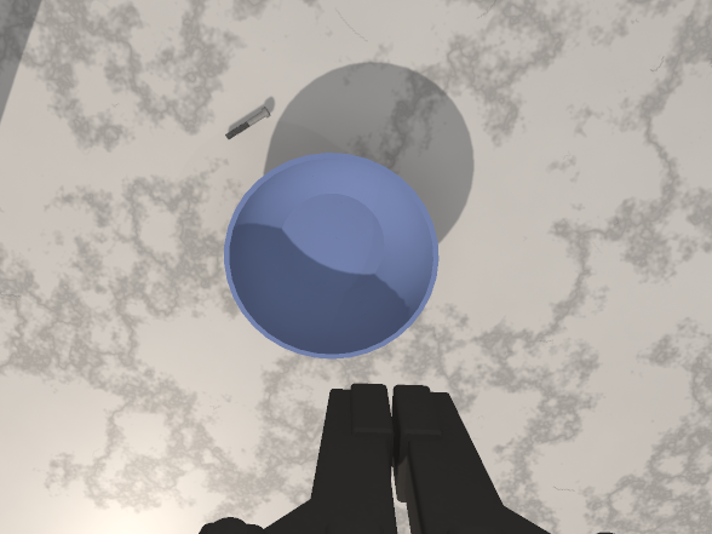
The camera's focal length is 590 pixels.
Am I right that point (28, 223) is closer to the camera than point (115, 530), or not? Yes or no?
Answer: yes
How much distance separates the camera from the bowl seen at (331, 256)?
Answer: The depth is 361 millimeters.
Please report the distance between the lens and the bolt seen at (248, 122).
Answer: The bolt seen at (248, 122) sits about 335 millimeters away.
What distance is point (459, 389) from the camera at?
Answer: Estimated at 394 millimeters.
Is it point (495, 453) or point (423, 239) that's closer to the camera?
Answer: The closer one is point (423, 239).
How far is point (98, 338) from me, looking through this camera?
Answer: I'd estimate 378 millimeters.
